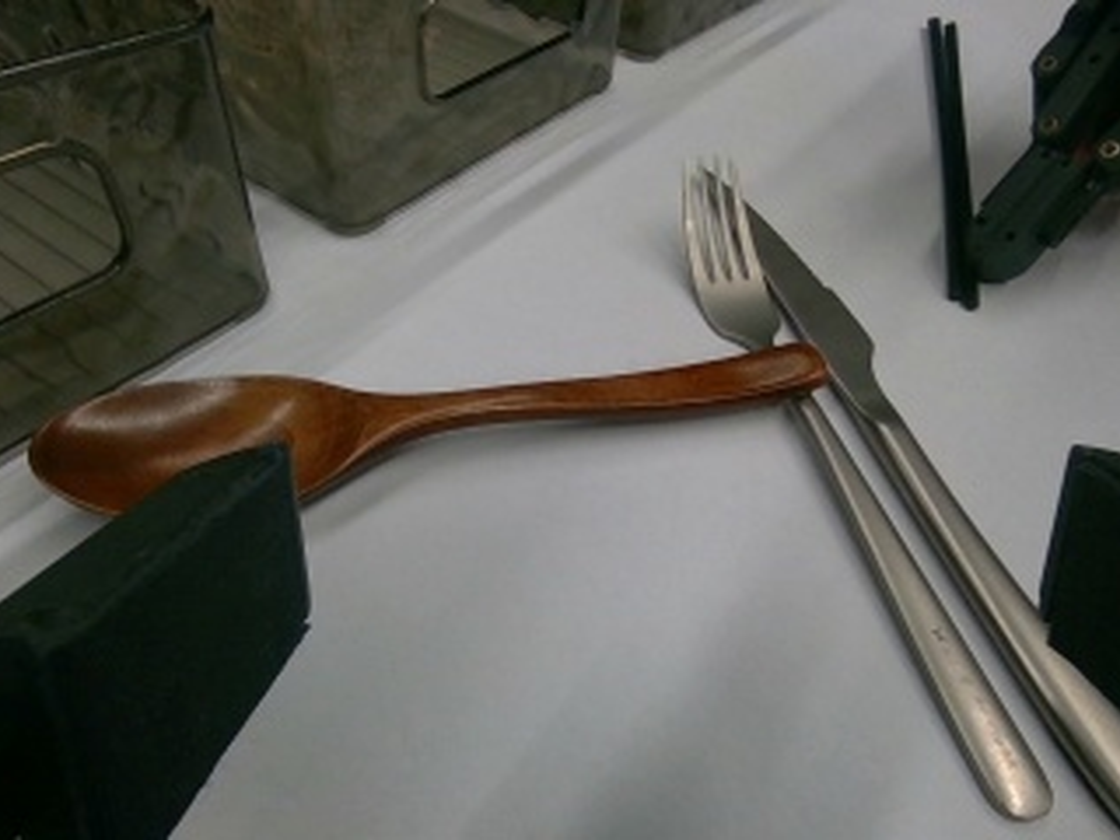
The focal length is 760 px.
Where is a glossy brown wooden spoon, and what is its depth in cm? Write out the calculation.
Position in the image: (124, 442)
Endpoints: (29, 457), (817, 386)
Apparent size = √((817 − 29)² + (457 − 386)²) = 791 px
Physical size ≈ 18.1 cm
Depth = focal length × physical size / apparent size = 760 × 18.1 / 791 = 17.4 cm
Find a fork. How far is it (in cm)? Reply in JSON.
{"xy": [736, 306], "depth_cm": 22.9}
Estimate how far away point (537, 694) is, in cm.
15.1
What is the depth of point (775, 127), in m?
0.313
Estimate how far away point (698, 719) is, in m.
0.151
